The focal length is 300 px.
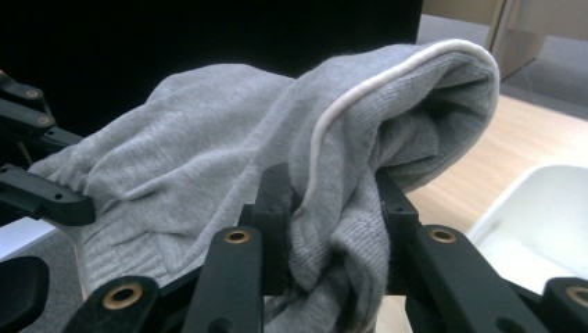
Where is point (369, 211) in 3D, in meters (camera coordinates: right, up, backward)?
(0.019, -0.011, -0.076)

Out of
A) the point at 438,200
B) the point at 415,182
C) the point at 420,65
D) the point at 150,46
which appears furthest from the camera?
the point at 150,46

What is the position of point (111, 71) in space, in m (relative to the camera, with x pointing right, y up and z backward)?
(-0.447, 0.233, -0.735)

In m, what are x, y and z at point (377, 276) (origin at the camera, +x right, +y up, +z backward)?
(0.020, -0.027, -0.072)

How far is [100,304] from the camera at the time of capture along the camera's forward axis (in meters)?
0.052

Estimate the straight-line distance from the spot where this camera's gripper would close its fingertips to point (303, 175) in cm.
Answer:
2.9

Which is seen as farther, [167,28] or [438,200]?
[167,28]

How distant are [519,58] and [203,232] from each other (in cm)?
218.2

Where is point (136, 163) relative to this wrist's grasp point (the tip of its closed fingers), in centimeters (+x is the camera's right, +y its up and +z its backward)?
(-8.3, 0.8, -3.0)

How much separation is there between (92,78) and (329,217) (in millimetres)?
839

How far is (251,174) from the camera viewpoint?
114 millimetres

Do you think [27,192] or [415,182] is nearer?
[415,182]

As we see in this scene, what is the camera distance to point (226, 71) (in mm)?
188

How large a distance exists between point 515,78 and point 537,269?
202.3 centimetres

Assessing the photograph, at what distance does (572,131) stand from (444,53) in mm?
433

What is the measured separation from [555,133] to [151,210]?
0.465 m

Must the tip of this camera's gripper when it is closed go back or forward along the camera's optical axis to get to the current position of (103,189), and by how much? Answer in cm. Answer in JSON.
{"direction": "forward", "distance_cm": 2.3}

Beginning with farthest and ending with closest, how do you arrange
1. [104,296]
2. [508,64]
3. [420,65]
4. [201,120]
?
[508,64] → [201,120] → [420,65] → [104,296]

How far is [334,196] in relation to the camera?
0.077 m

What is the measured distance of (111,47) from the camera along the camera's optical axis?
71.4cm

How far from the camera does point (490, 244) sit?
0.812 ft

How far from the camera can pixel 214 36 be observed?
0.844m

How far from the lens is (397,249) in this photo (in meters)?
0.076

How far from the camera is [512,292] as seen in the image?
53 millimetres

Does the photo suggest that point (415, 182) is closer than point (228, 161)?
Yes

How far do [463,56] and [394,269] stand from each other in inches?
2.34

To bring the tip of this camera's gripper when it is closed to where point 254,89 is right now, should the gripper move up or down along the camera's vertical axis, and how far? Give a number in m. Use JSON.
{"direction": "up", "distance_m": 0.051}
